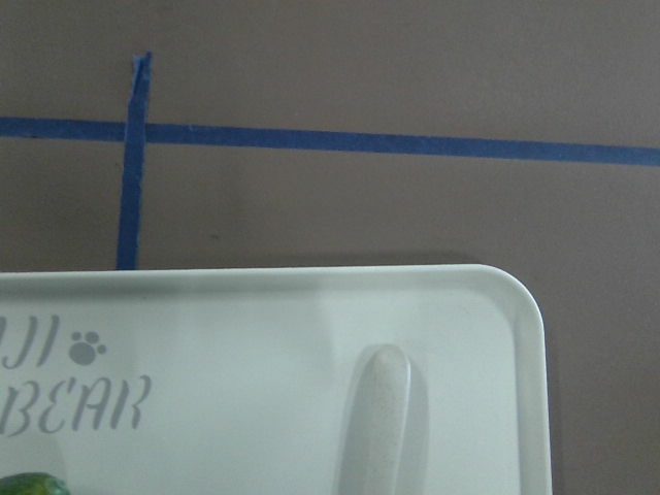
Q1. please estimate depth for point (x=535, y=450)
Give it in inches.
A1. 9.1 inches

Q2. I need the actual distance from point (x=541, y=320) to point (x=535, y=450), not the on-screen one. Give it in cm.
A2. 6.3 centimeters

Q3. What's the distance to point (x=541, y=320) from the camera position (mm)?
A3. 234 millimeters

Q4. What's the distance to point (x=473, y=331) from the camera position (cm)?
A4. 23.8 centimeters

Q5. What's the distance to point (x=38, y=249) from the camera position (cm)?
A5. 22.4 centimeters

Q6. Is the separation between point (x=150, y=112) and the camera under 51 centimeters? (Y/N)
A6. Y

